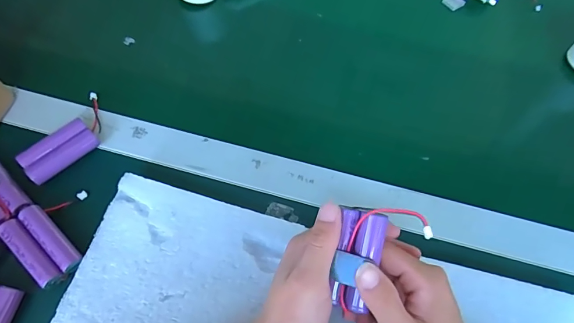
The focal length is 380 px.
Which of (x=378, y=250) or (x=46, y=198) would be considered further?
(x=46, y=198)

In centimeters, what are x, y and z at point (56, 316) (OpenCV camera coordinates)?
(-18.1, 12.2, 29.5)

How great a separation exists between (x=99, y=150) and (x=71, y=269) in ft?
0.387

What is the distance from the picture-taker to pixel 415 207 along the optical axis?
0.352m

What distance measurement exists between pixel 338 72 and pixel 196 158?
253 mm

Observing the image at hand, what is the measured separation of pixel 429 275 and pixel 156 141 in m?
0.280

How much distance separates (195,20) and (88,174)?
0.248m

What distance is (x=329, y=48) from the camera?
0.531 meters

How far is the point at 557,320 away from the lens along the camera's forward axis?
291 millimetres

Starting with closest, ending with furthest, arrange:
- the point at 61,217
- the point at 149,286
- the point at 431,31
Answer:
the point at 149,286 → the point at 61,217 → the point at 431,31

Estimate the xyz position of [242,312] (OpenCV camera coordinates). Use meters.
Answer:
(-0.036, 0.121, 0.300)

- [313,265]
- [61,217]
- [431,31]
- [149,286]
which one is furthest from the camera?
[431,31]

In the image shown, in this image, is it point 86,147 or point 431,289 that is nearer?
point 431,289

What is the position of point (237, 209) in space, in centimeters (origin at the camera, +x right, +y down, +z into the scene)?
(-4.4, 4.4, 33.9)

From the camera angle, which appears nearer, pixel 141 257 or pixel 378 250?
pixel 378 250

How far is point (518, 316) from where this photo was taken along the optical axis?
295 mm

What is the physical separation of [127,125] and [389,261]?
0.285m

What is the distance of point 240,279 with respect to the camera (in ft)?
1.021

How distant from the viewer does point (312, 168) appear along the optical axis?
36.9cm

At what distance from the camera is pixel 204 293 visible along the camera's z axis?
0.306 meters

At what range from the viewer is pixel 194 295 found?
305 millimetres

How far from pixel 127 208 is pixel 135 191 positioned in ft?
0.053

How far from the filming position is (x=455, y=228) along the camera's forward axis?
1.137ft
